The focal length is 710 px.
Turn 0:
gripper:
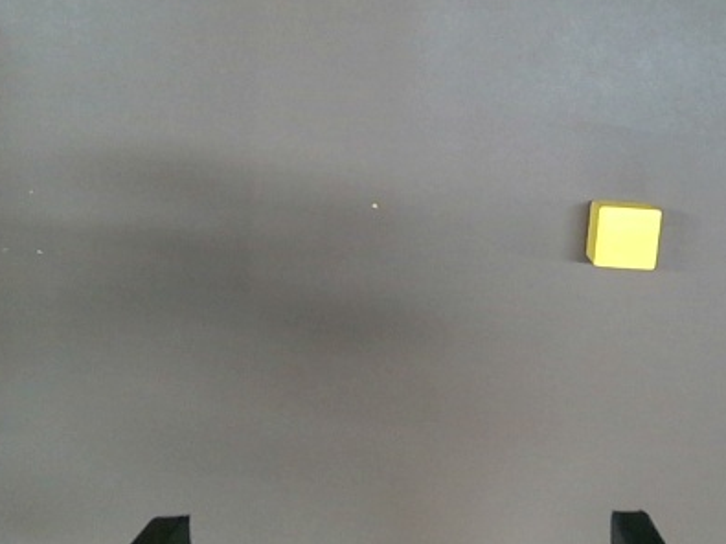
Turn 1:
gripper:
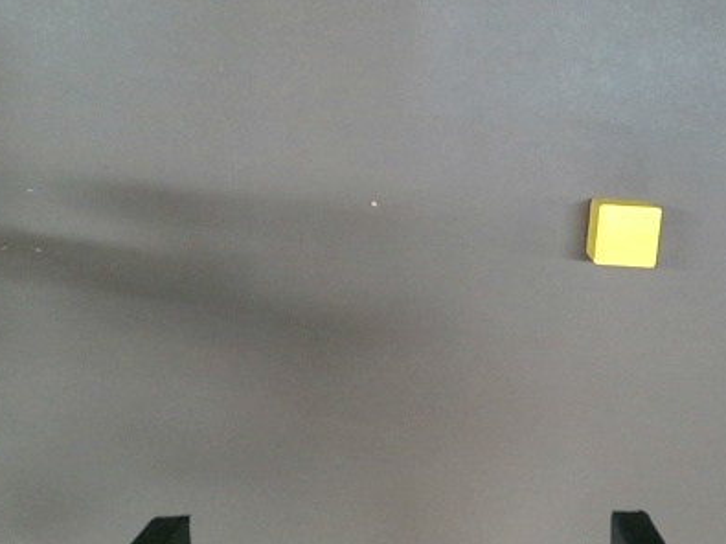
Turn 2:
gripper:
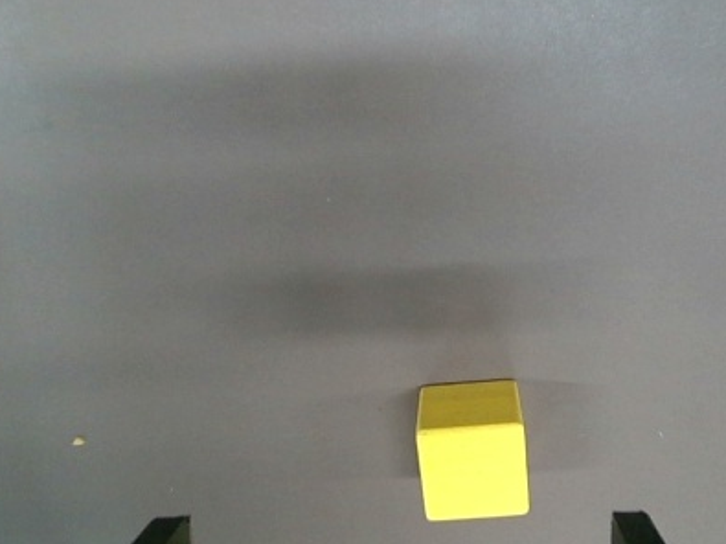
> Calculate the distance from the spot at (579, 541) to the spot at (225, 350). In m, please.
0.222 metres.
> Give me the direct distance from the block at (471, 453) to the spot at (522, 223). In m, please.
0.112 metres.
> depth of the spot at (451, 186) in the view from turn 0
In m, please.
0.614 metres.
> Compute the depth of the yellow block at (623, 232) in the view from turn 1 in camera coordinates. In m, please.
0.550 metres.
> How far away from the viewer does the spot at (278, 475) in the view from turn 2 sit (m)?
0.397 metres.
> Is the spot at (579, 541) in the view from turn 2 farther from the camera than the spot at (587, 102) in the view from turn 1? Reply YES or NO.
NO.
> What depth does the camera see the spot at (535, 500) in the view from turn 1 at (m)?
0.662 metres.
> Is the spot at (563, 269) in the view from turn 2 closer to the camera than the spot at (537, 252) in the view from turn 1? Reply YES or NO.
YES.
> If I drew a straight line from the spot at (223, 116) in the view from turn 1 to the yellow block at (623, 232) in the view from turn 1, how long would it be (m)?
0.354 metres.
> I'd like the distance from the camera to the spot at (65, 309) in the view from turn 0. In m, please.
0.701 metres.
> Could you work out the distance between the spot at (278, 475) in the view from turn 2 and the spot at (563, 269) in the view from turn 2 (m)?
0.191 metres.
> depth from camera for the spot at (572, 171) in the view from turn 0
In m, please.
0.594 metres.
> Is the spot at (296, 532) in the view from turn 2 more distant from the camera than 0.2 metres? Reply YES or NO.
YES.
